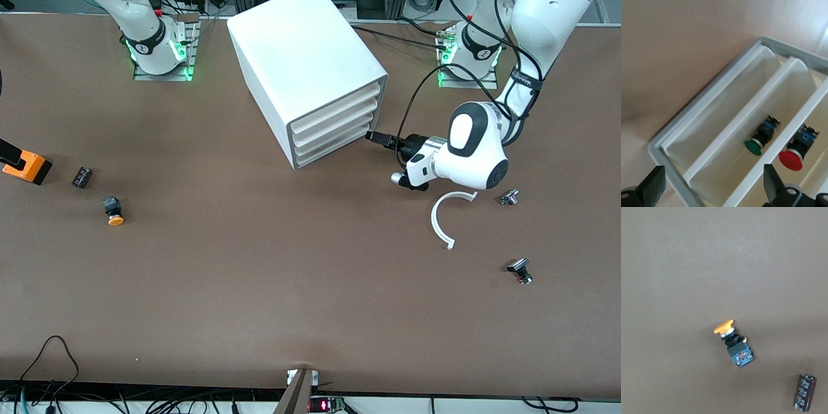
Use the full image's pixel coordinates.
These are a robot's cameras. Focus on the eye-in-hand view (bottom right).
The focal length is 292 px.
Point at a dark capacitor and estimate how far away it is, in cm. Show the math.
Pixel: (805, 391)
Edge pixels: (800, 411), (808, 375)
Size in the image = sqrt((808 - 800)^2 + (411 - 375)^2) = 37 px
True size: about 6.7 cm
Depth = focal length * true size / size in the image = 292 * 6.7 / 37 = 52.9 cm
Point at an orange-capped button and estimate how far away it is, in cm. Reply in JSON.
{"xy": [734, 343], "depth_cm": 50.2}
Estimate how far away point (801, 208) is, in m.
0.498
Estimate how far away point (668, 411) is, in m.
0.543
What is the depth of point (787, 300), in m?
0.520
